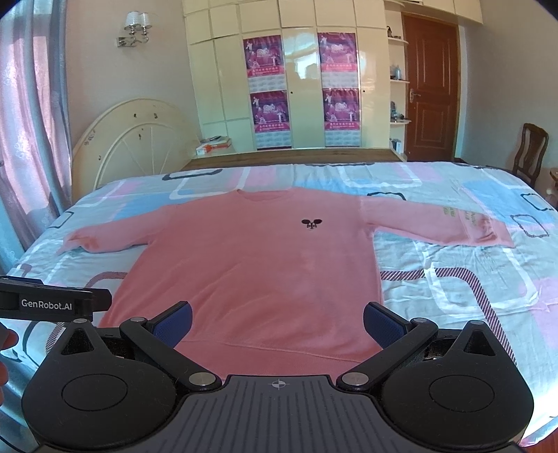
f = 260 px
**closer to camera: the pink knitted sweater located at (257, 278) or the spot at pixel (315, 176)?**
Looks like the pink knitted sweater located at (257, 278).

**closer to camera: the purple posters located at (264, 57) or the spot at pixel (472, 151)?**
Looks like the purple posters located at (264, 57).

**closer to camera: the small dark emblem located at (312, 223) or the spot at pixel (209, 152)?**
Looks like the small dark emblem located at (312, 223).

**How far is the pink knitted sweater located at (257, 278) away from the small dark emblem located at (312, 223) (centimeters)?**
Estimated: 19.3 cm.

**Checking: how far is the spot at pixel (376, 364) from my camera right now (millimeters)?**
I'd estimate 62 mm.

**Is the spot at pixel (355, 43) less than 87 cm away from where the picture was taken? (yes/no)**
No.

